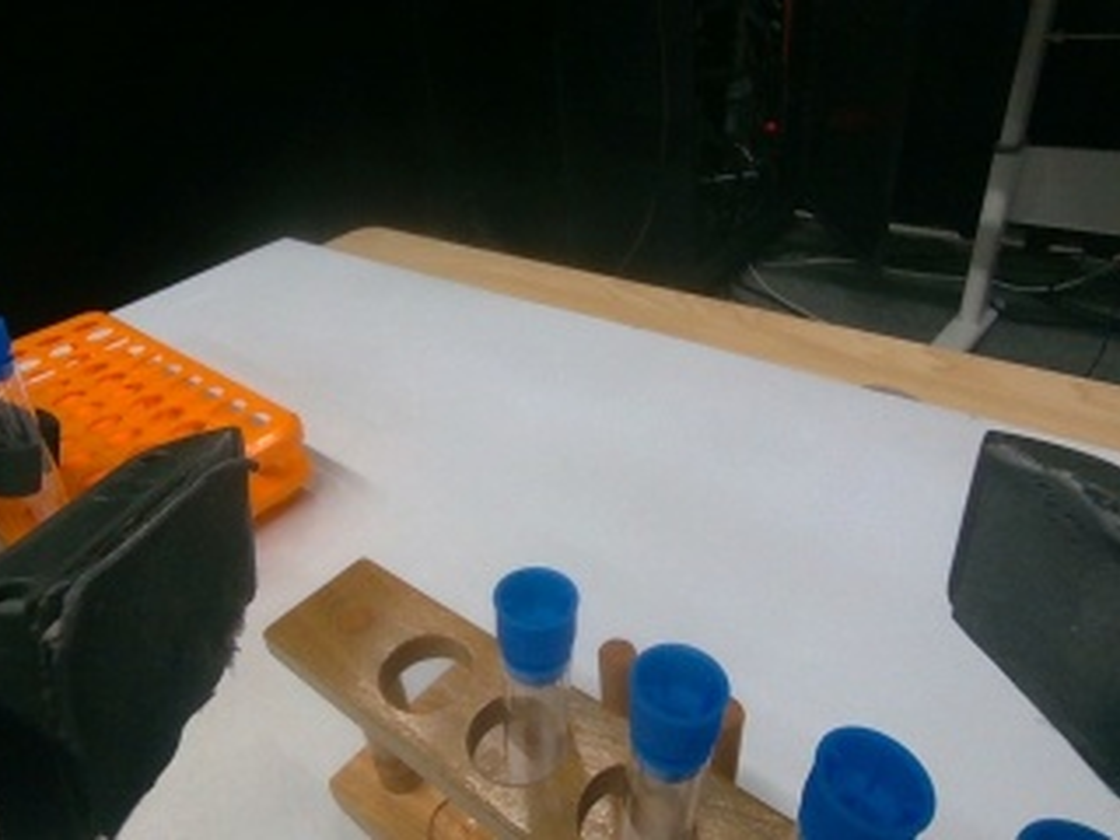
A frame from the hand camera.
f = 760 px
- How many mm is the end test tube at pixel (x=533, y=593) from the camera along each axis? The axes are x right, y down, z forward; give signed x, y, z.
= (2, 34, 148)
